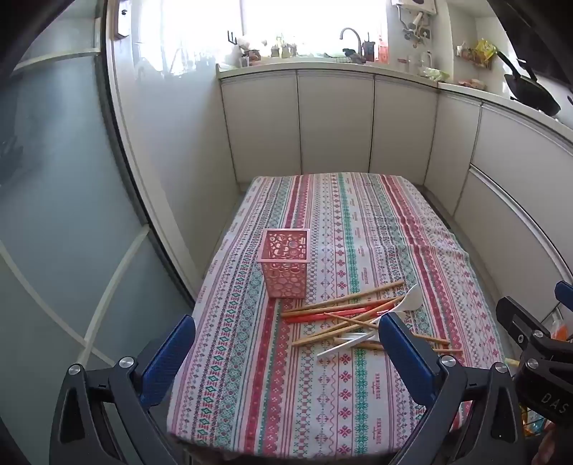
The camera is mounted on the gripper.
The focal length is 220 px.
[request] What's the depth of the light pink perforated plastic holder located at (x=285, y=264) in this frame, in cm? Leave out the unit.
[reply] 32.8
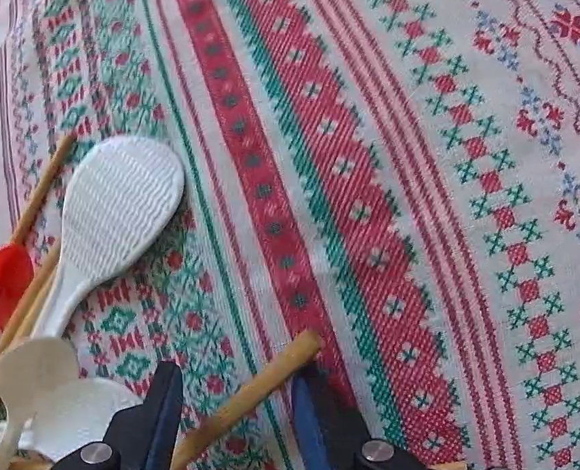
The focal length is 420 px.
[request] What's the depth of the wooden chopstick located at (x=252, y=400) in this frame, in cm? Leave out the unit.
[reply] 11.9
